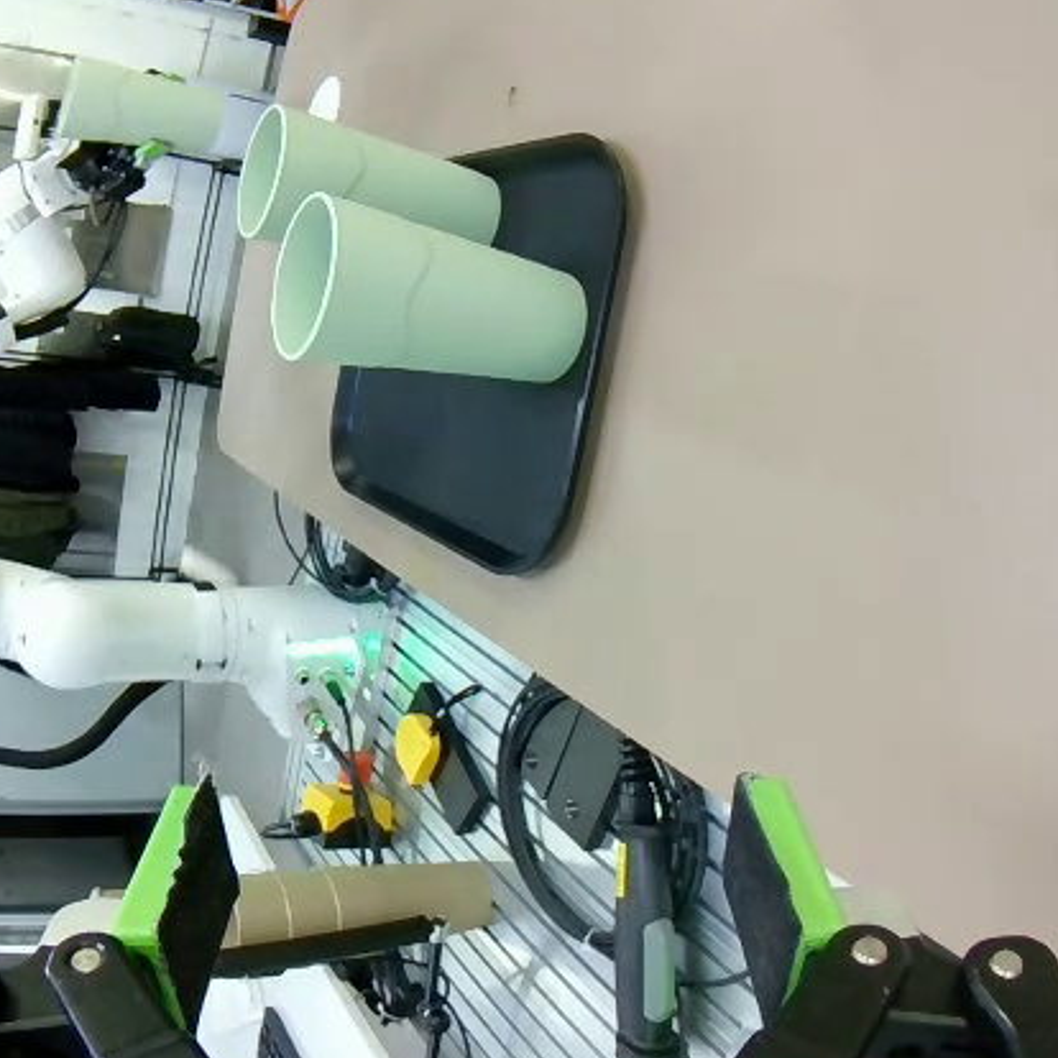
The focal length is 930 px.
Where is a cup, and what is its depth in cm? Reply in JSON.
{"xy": [379, 287], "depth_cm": 43.2}
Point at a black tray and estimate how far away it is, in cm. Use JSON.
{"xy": [468, 458], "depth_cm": 61.2}
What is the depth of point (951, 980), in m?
0.091
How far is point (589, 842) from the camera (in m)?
0.693
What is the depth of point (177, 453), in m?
4.322
